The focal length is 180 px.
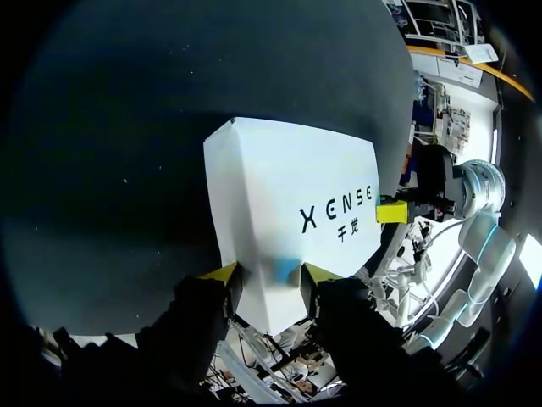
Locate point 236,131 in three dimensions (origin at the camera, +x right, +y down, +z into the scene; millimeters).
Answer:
(-18, -34, 84)

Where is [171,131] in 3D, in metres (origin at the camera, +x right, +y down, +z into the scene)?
(-0.067, -0.045, 0.100)

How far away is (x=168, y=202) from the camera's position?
0.381 feet

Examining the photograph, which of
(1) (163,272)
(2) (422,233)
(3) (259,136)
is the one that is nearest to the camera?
(3) (259,136)

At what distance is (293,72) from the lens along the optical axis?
0.14 metres

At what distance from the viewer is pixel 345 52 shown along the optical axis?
16.3 centimetres

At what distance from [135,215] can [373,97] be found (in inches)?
13.96

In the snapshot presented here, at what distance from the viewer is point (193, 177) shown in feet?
0.40

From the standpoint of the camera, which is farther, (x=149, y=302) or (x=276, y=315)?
(x=149, y=302)

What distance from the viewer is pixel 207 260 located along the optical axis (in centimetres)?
15.6

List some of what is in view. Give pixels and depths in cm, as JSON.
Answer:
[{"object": "box", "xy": [288, 194], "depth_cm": 10.0}]

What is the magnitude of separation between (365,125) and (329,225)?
21.4 cm

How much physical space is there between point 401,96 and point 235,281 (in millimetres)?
560

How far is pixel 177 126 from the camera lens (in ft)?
0.33

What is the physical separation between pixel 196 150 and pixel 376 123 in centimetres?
30.8

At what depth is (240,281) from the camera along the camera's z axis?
0.320 feet

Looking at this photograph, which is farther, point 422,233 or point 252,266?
point 422,233

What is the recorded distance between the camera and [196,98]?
0.331 ft
